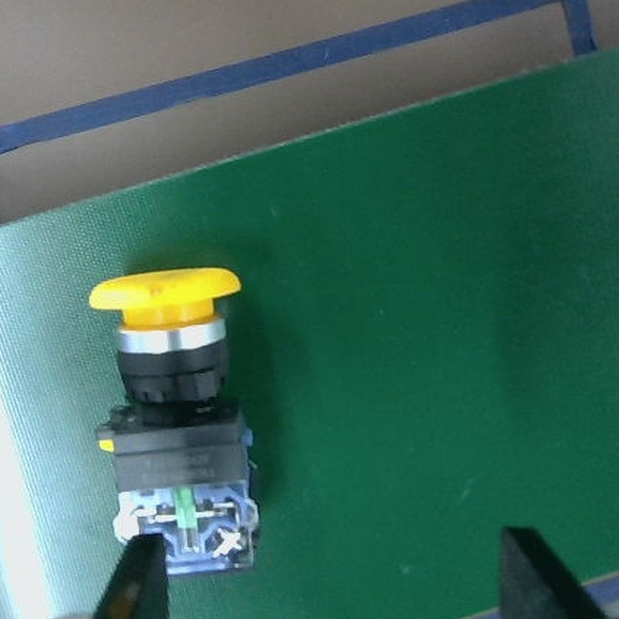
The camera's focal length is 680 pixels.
How long would the yellow-capped button seen at x=157, y=299 be if I held it up to a ruler, in centimeters?
3.7
